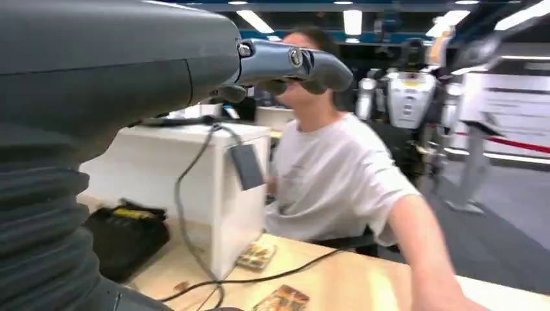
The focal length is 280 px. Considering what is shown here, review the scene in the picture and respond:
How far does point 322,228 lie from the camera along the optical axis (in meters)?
0.68

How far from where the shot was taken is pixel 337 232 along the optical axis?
2.217 ft

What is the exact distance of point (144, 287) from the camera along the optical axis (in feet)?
1.42

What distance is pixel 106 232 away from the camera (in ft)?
1.66

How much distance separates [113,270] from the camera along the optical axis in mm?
421

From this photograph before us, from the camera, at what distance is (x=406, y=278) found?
486 mm

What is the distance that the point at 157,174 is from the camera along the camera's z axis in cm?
50.5
